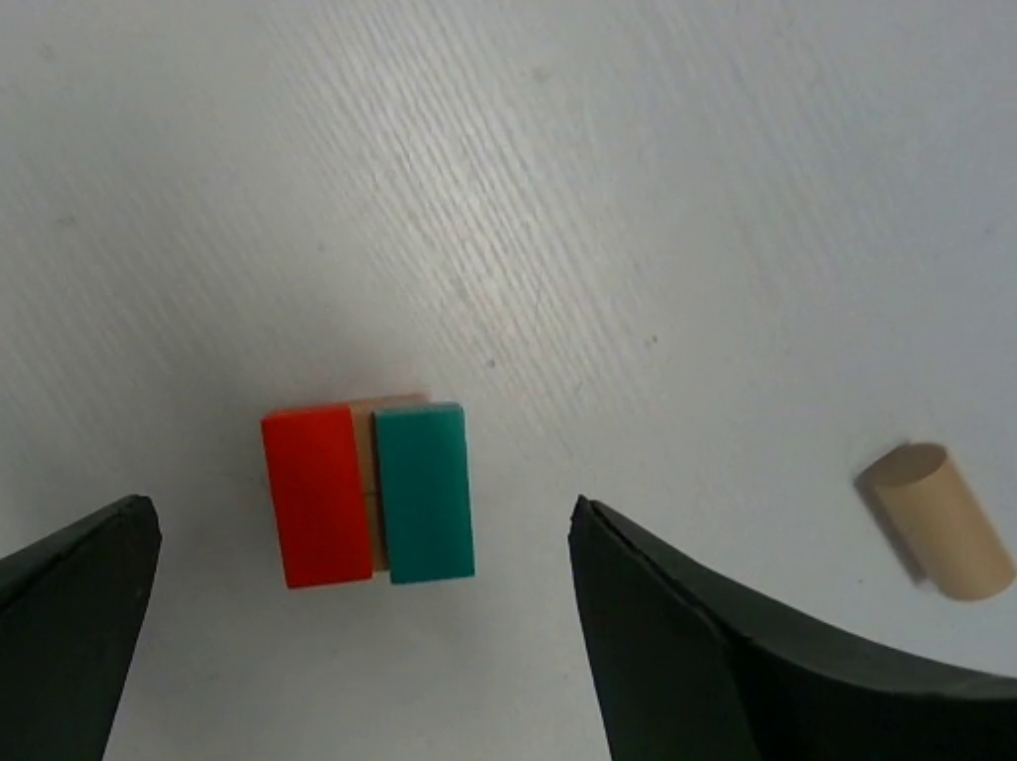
The teal block at 424,483, compared to the tan cylinder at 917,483, appears on the left side in the image.
Taking the red block at 309,443 as reference, the tan cylinder appears on the right side in the photo.
